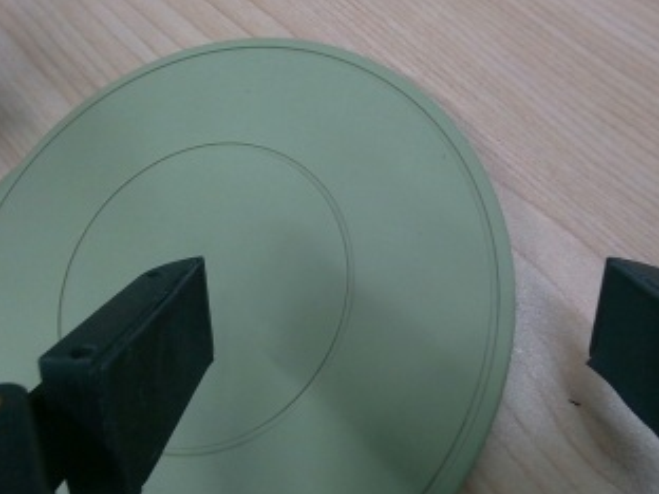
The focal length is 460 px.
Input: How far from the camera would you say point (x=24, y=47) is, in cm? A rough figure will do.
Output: 20 cm
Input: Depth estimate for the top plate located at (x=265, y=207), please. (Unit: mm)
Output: 133 mm
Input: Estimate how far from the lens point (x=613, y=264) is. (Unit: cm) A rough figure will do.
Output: 8 cm
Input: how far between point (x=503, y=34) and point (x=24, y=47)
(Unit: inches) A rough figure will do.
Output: 7 in
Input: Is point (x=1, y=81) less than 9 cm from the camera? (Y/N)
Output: N
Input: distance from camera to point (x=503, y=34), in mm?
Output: 144 mm
